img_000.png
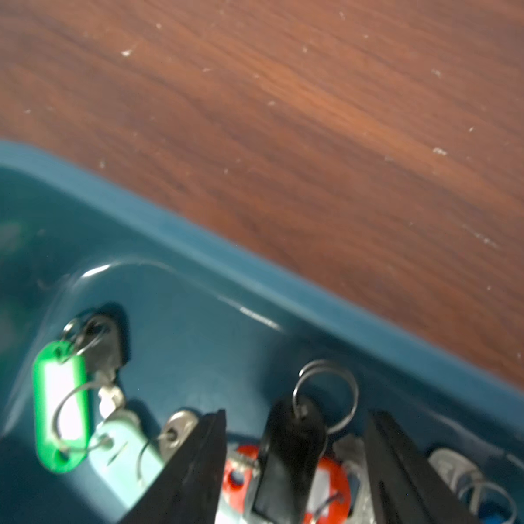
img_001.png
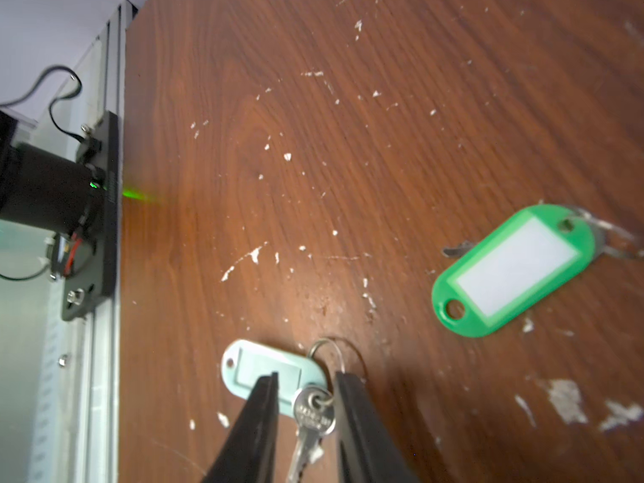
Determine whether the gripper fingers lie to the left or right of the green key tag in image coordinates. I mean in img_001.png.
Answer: left
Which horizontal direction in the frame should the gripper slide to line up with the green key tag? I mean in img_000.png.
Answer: left
